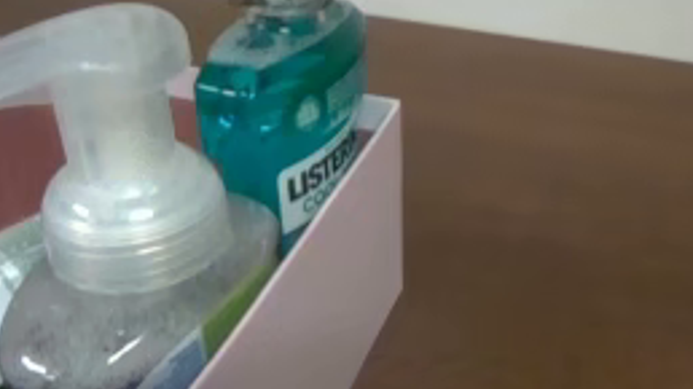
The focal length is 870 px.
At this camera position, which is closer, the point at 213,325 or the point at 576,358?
the point at 213,325

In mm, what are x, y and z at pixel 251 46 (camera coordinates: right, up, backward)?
(-28, 46, -277)

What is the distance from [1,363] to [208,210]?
0.059 meters

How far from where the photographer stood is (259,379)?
247mm

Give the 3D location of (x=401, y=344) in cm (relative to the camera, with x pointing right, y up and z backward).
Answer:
(2.4, -6.0, -35.8)

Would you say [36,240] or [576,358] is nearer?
[36,240]

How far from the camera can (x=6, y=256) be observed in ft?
0.903

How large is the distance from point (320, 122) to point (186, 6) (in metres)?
0.423

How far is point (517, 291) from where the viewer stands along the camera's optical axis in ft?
1.248

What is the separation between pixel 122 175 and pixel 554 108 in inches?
14.27

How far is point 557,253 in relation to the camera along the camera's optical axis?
1.316ft

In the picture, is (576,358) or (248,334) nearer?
(248,334)

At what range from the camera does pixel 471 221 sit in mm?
428

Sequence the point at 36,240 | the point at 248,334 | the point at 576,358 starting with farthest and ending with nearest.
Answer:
the point at 576,358, the point at 36,240, the point at 248,334

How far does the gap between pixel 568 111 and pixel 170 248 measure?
1.163 ft

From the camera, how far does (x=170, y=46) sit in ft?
0.684

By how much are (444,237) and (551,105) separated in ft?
0.513

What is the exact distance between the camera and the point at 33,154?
1.383 feet

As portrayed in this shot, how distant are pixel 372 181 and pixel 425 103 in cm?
23.5

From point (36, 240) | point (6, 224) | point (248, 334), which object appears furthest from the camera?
point (6, 224)

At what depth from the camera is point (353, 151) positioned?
0.317 metres

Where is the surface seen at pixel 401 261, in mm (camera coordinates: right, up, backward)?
(25, -29, -385)

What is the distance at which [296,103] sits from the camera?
280mm
